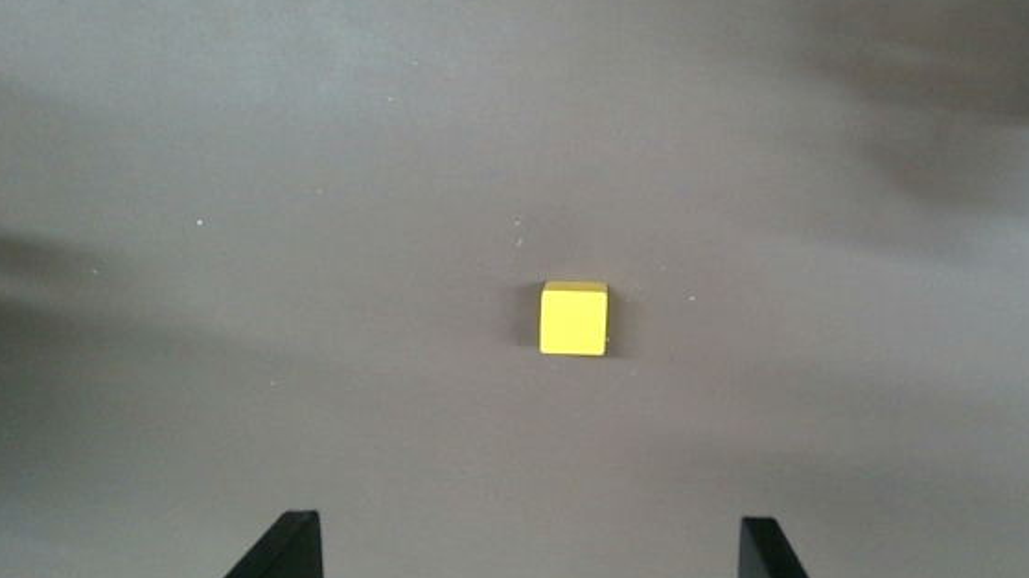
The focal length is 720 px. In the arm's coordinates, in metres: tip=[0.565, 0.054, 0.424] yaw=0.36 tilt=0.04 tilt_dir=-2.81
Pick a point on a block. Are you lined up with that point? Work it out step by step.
Block: pixel (575, 321)
Spot straight below the gripper: (583, 297)
Gap right in the picture: about -0.007 m
Gap up in the picture: about -0.019 m
Picture right, in the arm's axes = (cos(yaw), sin(yaw)) = (cos(0.36), sin(0.36)) = (0.936, 0.352)
Picture up, in the arm's axes = (-sin(yaw), cos(yaw)) = (-0.352, 0.936)
Move = gap right * picture right + gap up * picture up = -0.007 * (0.936, 0.352) + (-0.019) * (-0.352, 0.936) = (0.000, -0.020) m
New position = tip + move = (0.565, 0.054) + (0.000, -0.020) = (0.565, 0.034) m
Distance to move = sqrt(0.000^2 + (-0.020)^2) = 0.02000 m
Lined up (within 0.02 m)? 0.02000 >= 0.02, so no
